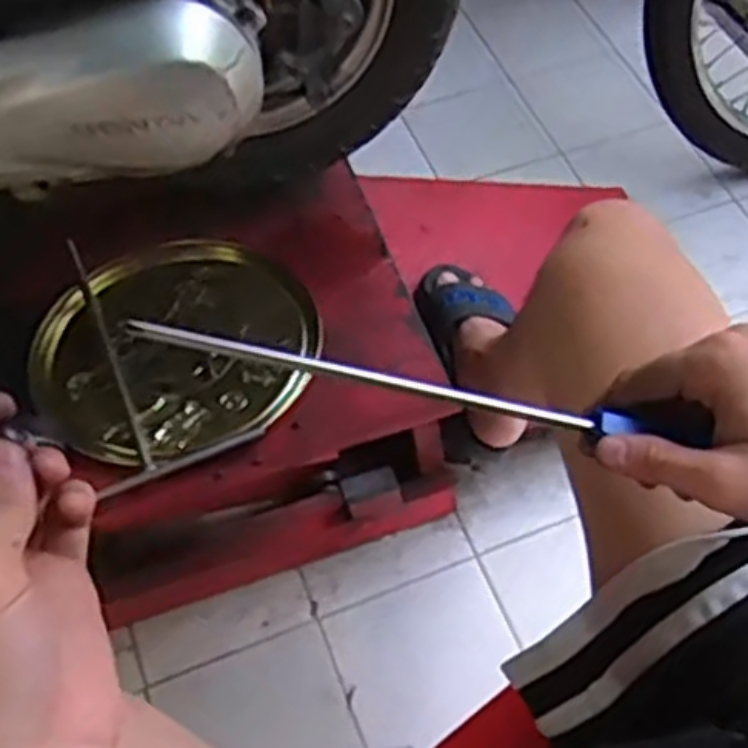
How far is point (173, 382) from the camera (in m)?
0.888
